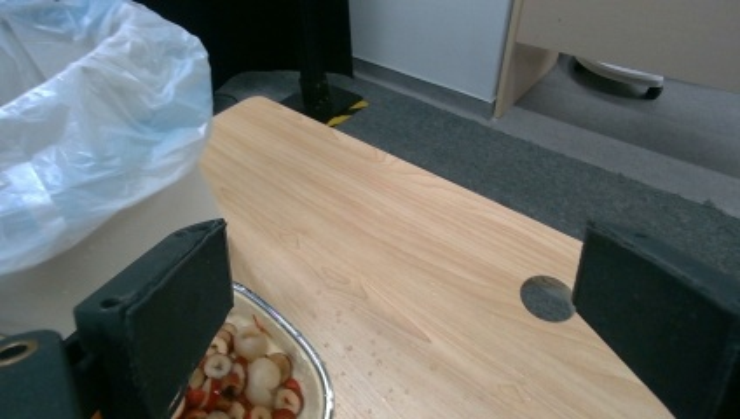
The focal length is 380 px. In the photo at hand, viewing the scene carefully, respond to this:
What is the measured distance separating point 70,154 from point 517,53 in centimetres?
154.3

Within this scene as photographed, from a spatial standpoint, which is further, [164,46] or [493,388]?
[493,388]

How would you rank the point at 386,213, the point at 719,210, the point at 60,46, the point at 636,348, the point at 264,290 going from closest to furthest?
the point at 636,348 < the point at 60,46 < the point at 264,290 < the point at 386,213 < the point at 719,210

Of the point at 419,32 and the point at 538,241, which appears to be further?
the point at 419,32

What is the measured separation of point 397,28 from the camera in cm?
162.8

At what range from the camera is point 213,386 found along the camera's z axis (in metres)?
0.185

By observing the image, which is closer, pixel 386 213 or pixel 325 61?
pixel 386 213

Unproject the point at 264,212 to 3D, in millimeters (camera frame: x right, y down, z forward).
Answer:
(-126, 4, 457)

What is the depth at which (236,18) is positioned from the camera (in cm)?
155.9

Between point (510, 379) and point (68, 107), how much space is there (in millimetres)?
348

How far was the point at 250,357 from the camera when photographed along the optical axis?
0.215 m

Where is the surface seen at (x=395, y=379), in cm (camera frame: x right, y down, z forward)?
(2.2, 14.1, 31.3)

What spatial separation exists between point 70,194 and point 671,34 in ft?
4.633

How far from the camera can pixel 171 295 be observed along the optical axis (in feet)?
0.219

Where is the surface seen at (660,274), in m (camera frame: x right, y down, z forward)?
(0.053, 0.012, 0.068)

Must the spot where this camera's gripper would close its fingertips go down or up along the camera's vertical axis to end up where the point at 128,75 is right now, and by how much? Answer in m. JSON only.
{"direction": "up", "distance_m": 0.087}

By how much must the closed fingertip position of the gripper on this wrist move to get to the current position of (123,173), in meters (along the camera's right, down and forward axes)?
(-0.147, -0.026, 0.099)

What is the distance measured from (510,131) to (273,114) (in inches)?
46.09

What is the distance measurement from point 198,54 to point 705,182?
159.0 centimetres

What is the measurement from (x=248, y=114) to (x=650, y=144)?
148.1 cm

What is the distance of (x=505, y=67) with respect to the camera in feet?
4.687

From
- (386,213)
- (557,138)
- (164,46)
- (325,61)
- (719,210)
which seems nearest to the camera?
(164,46)

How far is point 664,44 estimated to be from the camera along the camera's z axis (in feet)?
3.550

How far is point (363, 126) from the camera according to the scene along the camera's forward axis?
1617 mm

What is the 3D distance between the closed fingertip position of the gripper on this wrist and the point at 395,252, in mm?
294

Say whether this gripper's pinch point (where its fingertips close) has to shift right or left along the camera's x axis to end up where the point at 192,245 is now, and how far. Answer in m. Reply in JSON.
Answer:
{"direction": "left", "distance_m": 0.044}

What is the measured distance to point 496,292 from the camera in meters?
0.363
